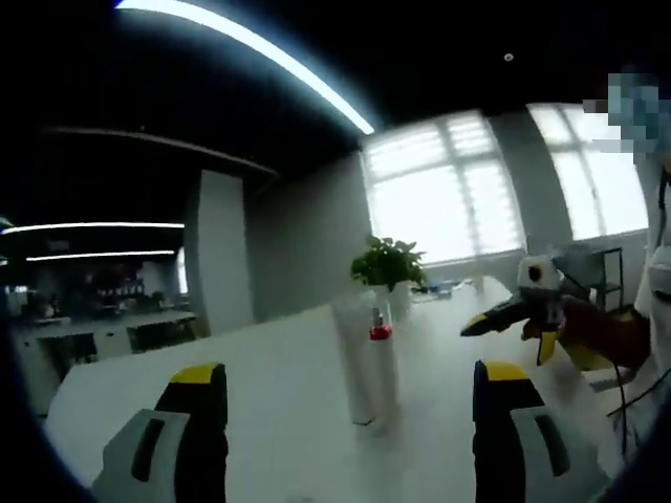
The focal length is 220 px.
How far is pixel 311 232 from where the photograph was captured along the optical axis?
3.03 m

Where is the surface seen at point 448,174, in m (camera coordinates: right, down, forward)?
(1.165, -1.028, 2.197)

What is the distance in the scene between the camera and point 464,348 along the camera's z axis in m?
0.42

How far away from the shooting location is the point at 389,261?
3.295ft

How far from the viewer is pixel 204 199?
235.3 centimetres

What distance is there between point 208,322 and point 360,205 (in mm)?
2328

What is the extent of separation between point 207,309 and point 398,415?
2635 mm

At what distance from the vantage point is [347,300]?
0.711 ft

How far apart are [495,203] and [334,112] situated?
6.940 feet

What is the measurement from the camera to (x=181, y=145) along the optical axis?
1.70m

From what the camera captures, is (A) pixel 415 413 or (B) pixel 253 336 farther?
(B) pixel 253 336

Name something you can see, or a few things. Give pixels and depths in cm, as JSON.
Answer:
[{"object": "red-collared bottle", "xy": [382, 346], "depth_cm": 25.5}, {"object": "potted plant", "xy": [390, 264], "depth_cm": 100.0}, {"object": "tube", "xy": [358, 358], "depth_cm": 20.7}]

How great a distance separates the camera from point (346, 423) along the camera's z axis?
9.68 inches

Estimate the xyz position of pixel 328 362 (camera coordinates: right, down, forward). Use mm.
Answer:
(-41, 230, 491)

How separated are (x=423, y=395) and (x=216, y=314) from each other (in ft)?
8.76

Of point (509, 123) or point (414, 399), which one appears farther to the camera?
point (509, 123)

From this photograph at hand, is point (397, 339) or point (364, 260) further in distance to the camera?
point (364, 260)

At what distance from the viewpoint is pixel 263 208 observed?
357.7cm
